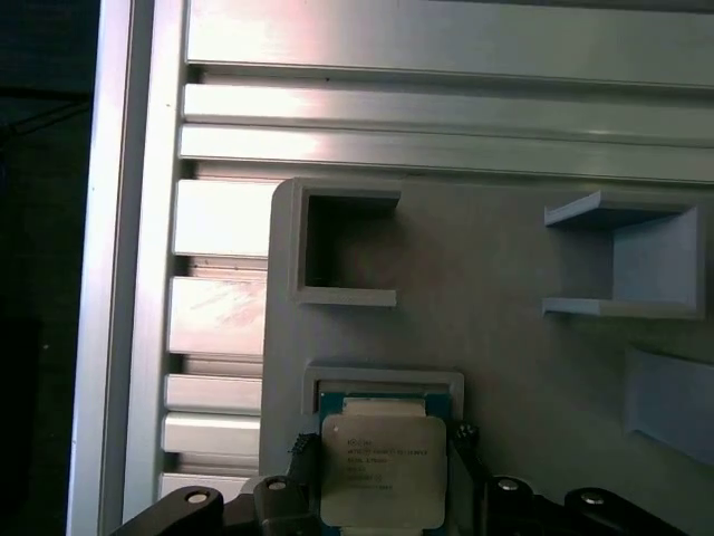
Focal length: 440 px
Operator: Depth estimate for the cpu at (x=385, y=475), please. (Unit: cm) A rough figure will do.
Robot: 15 cm.
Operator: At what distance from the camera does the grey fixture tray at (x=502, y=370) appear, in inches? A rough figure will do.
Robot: 7 in.
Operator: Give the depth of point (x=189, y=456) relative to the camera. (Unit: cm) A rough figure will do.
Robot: 18 cm.
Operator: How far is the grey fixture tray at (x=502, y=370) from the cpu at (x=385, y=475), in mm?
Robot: 61 mm.
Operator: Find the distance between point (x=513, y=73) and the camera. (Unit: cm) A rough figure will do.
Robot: 18 cm.
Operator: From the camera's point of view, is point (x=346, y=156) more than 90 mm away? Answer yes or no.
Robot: Yes.
